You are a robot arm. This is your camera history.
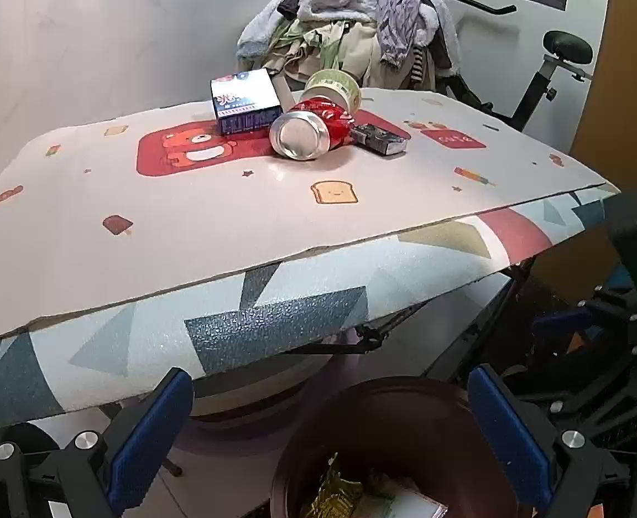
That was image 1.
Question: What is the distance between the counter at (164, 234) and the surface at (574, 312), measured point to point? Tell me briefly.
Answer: Looks like 33.2 centimetres.

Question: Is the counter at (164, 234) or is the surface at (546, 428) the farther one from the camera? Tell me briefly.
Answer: Looks like the counter at (164, 234).

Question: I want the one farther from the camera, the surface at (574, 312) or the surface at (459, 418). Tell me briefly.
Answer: The surface at (459, 418), by depth.

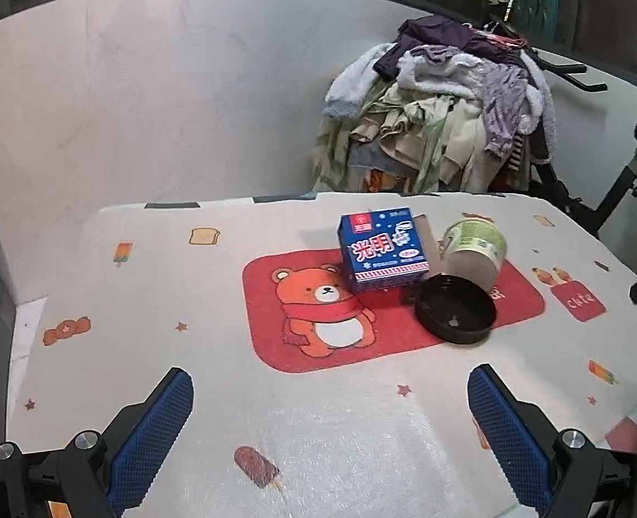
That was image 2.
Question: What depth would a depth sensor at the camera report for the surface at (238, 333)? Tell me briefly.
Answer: 31.8 centimetres, roughly.

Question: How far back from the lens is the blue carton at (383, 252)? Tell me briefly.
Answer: Maybe 35.9 centimetres.

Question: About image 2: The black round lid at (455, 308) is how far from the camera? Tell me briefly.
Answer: I'd say 36.2 centimetres.

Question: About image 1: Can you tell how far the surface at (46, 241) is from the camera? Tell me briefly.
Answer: Roughly 24.0 centimetres.

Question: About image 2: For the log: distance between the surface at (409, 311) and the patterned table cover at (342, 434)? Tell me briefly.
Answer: Best guess: 16.6 centimetres.

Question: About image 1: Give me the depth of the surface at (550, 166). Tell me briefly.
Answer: Somewhere near 45.9 centimetres.

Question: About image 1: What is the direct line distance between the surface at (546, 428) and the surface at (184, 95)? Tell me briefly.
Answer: Straight line: 137.3 centimetres.

